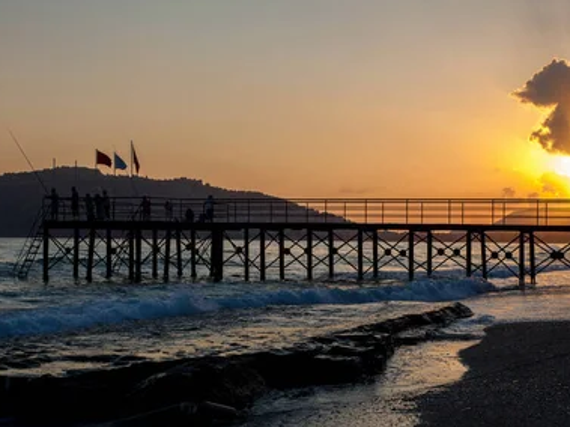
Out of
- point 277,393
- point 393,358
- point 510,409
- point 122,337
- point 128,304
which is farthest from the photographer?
point 128,304

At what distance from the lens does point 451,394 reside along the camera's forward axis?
9229 mm

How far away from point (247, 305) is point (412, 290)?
8214 mm

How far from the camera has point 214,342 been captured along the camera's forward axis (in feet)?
50.3

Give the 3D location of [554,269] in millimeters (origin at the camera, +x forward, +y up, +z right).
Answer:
(62724, -4464, 21332)

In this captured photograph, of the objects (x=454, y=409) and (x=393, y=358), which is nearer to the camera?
(x=454, y=409)

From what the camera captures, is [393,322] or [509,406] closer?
[509,406]

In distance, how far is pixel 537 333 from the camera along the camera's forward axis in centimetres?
1527

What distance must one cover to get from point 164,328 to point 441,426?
11.6 metres

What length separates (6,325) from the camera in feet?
58.0

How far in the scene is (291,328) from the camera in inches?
711

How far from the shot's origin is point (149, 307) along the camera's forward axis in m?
22.7

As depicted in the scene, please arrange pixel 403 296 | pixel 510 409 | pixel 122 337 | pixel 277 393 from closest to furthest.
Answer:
pixel 510 409 → pixel 277 393 → pixel 122 337 → pixel 403 296

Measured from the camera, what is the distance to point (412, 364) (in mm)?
12227

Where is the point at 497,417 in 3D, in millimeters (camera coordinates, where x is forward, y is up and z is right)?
(7875, -2035, 2115)

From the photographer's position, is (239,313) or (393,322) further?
(239,313)

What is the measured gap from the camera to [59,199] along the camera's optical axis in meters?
43.4

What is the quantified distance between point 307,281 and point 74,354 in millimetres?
30158

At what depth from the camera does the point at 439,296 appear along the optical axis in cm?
3149

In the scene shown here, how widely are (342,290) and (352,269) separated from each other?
4020 centimetres

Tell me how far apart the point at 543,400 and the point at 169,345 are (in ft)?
26.5

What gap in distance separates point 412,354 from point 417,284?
61.9 ft

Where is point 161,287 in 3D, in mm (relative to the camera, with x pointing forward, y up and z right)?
(37885, -3485, -5734)
